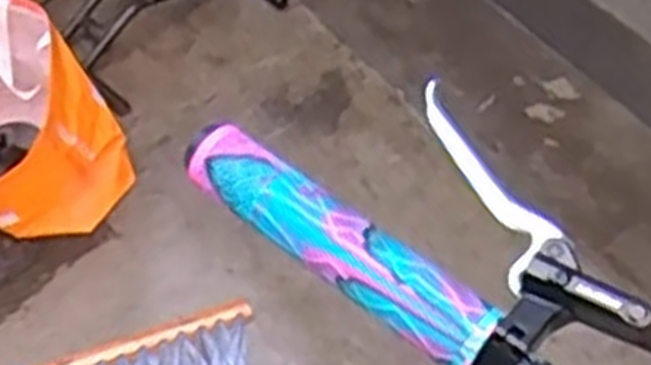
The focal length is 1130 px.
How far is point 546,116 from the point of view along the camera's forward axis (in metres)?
1.815

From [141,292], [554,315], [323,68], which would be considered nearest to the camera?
[554,315]

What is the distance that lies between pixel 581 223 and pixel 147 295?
2.165ft

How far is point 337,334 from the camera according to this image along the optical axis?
5.218ft

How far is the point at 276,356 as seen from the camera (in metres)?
1.592

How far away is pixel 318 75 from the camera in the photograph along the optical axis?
186.0 centimetres

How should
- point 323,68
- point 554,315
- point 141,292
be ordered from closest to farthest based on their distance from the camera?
1. point 554,315
2. point 141,292
3. point 323,68

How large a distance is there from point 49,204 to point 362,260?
1284 mm

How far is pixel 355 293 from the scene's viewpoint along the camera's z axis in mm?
492

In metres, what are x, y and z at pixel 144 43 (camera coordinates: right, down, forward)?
(-0.312, -0.240, 1.936)

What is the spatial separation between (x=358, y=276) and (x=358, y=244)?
1.4 centimetres

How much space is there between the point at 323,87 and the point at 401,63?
0.434 feet

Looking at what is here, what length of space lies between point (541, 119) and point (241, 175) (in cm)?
135.8

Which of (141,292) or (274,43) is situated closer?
(141,292)

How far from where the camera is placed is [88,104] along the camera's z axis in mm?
1664

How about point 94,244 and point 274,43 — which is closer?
point 94,244

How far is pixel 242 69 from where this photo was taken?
1.889 m

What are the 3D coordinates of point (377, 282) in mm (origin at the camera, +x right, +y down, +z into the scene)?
(22, 43, 483)

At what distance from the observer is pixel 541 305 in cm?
46.8

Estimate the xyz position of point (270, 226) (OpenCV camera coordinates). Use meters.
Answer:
(-0.025, 0.020, 0.505)

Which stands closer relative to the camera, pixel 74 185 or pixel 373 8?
pixel 74 185

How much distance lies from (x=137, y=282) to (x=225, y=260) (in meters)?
0.136

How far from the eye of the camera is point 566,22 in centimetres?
189.2
